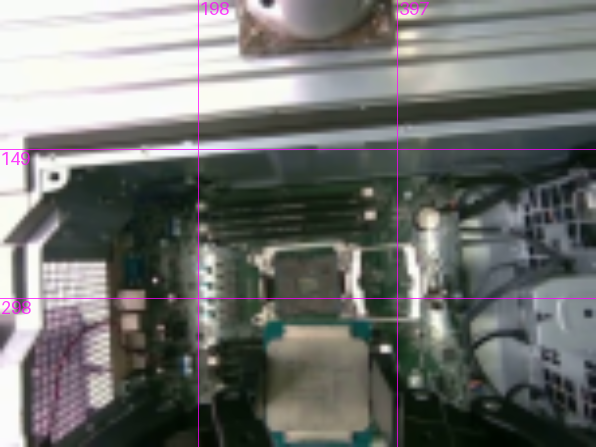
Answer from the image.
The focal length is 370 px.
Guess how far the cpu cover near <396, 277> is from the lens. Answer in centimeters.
Roughly 33.2cm

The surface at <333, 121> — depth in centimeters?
Roughly 19.2cm

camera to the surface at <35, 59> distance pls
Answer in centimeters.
Roughly 36.9cm

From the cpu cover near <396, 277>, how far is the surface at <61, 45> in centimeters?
Roughly 40.4cm

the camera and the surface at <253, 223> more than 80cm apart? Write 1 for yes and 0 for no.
0

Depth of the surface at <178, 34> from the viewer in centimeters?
Roughly 38.0cm

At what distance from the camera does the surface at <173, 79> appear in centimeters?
Roughly 37.6cm

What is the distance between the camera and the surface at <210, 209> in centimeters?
Roughly 33.2cm

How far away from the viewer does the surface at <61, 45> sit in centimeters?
Roughly 37.3cm

